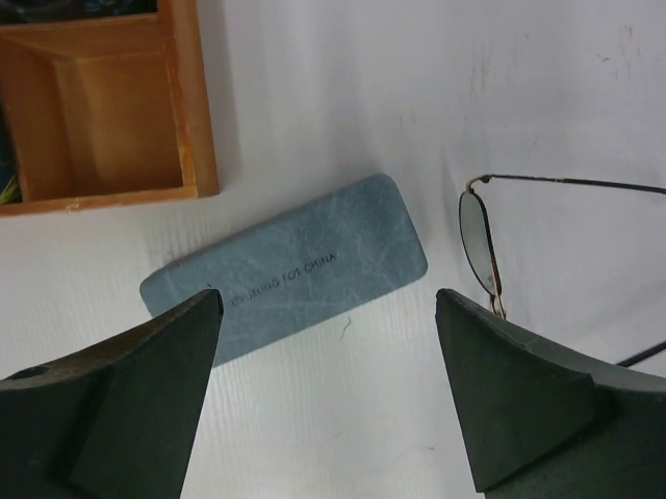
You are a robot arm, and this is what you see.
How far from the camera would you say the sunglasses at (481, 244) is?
approximately 0.266 m
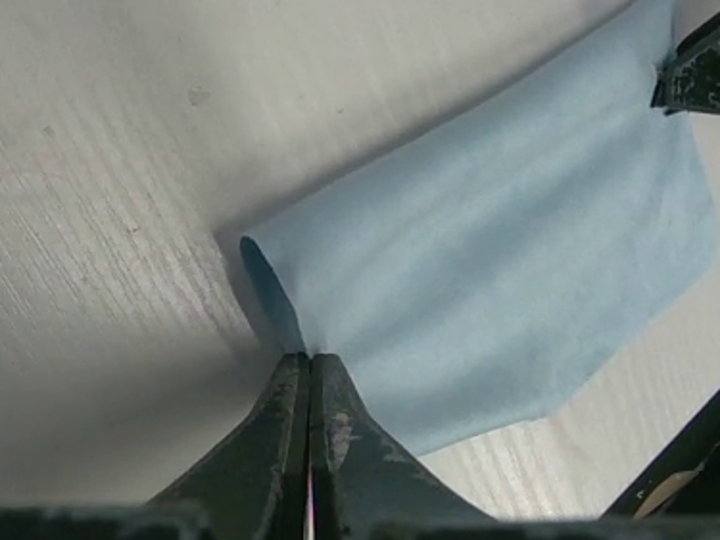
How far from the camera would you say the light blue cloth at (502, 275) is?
approximately 0.178 m
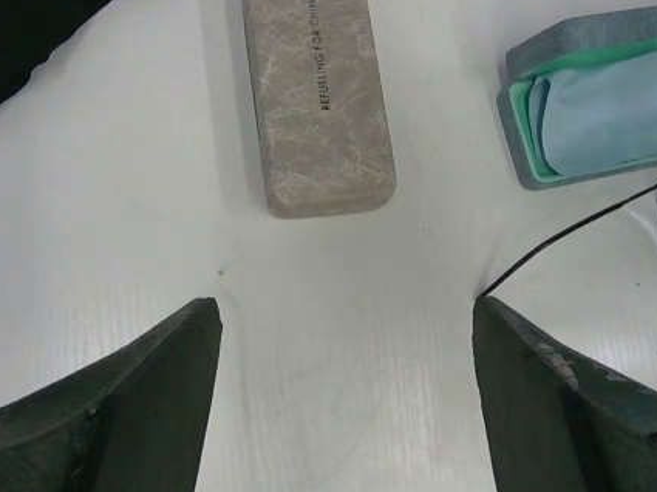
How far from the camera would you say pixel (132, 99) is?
approximately 0.328 m
